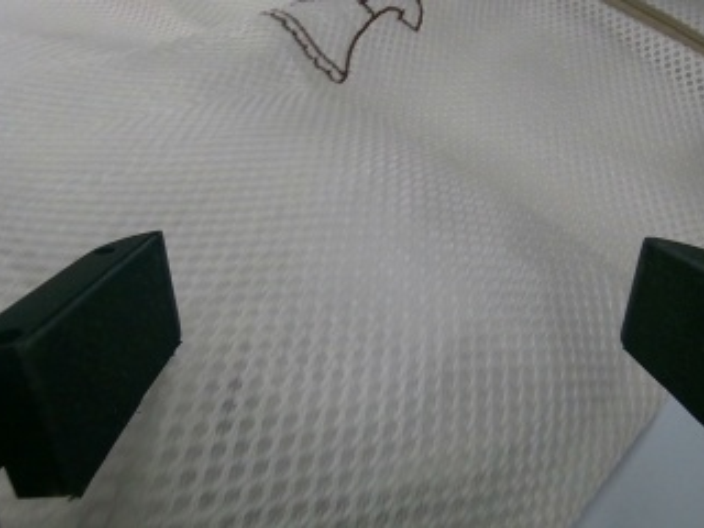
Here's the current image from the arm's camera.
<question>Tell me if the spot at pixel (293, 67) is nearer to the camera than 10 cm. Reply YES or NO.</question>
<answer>NO</answer>
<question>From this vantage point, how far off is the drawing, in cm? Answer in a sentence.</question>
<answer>Its depth is about 21 cm.</answer>
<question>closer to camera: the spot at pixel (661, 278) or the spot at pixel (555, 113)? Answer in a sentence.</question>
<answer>That's the spot at pixel (661, 278).</answer>
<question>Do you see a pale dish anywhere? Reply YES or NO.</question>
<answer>NO</answer>
